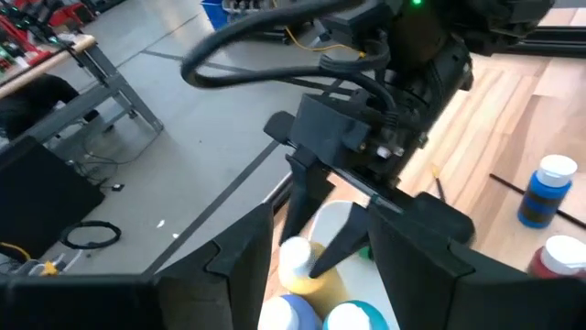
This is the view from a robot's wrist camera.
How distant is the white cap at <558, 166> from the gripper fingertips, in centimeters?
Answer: 31.7cm.
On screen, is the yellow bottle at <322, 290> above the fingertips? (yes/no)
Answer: No.
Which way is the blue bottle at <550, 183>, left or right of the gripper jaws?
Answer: Right.
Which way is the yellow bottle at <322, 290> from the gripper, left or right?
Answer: Right.
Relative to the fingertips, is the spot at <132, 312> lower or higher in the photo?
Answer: Lower.
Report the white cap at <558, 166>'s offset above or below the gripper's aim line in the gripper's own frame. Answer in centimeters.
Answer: Down 4.4cm.
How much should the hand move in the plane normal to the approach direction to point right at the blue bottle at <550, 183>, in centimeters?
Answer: Right 25.3cm, then down 6.4cm.
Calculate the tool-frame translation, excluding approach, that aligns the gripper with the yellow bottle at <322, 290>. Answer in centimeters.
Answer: Right 1.3cm, then down 12.9cm.
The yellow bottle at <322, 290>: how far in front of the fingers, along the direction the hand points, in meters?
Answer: 0.105m.
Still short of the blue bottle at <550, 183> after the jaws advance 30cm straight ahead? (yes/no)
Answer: No.
